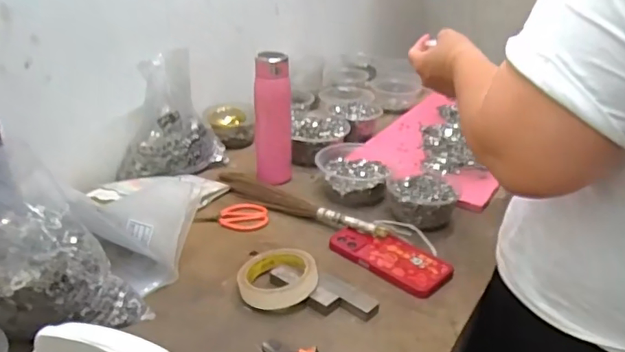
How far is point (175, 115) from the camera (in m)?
0.88
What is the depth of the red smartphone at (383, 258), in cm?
74.7
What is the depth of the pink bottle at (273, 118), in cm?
89.8
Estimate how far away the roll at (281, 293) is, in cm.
68.3
